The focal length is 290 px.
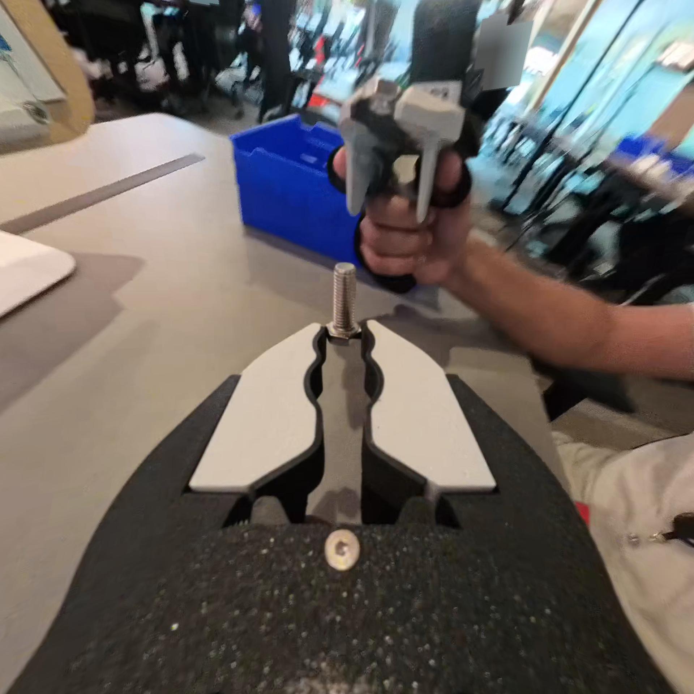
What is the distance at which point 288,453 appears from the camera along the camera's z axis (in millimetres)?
69

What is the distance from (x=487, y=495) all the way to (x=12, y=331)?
33.2cm

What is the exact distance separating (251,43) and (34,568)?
4.96 meters

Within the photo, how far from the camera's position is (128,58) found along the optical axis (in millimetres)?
2098

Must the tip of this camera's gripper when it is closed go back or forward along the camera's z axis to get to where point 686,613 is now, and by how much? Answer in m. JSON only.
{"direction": "forward", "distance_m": 0.116}

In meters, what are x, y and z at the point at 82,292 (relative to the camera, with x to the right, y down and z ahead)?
(-0.239, -0.049, 0.264)

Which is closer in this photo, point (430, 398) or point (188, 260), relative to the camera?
point (430, 398)

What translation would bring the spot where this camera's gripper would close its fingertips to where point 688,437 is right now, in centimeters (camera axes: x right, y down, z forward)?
(42.6, 12.2, 22.0)

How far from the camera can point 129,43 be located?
6.760ft

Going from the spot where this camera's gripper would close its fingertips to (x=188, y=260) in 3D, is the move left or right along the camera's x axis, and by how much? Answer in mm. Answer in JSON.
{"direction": "left", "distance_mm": 180}

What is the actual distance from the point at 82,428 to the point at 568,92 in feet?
22.01

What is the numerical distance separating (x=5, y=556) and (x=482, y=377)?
381 millimetres

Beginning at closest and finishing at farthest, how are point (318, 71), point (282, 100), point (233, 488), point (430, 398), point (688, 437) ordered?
point (233, 488) < point (430, 398) < point (688, 437) < point (282, 100) < point (318, 71)

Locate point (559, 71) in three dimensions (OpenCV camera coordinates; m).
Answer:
(3.277, -4.253, 4.493)

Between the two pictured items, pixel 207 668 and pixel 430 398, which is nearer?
pixel 207 668

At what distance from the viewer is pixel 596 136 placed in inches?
89.72

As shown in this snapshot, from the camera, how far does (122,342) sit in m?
0.24

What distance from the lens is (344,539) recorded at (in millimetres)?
51

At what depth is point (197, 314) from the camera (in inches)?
11.15

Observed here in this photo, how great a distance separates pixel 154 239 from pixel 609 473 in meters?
0.63

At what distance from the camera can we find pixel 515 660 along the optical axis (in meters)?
0.04

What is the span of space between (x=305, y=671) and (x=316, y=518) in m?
0.17

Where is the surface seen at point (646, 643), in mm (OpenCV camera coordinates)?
(271, 269, 264)

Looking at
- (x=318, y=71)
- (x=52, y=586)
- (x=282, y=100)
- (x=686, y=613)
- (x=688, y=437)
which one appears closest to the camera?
(x=52, y=586)

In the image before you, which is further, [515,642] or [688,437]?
[688,437]

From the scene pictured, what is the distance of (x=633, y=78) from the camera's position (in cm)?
390.5

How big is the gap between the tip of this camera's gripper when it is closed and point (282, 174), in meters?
0.28
